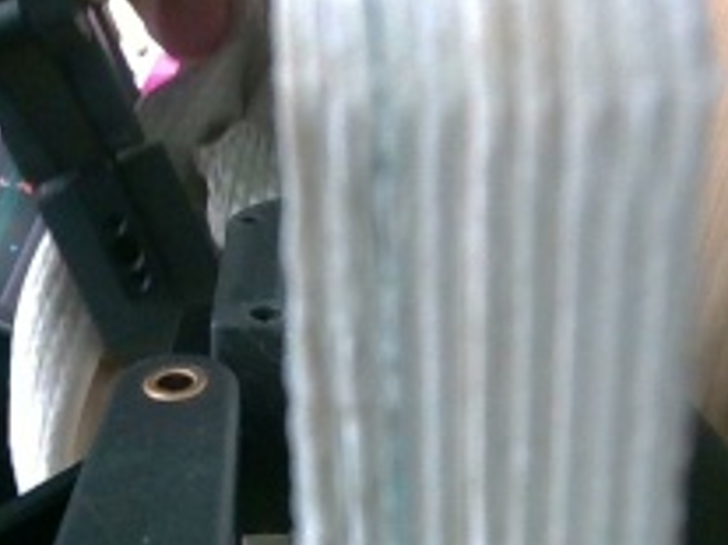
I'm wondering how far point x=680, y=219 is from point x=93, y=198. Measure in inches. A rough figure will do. 4 inches
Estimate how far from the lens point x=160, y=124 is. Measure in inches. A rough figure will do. 5 inches
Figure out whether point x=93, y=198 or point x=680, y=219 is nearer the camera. point x=680, y=219
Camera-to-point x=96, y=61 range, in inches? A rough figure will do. 4 inches
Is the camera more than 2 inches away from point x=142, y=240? yes
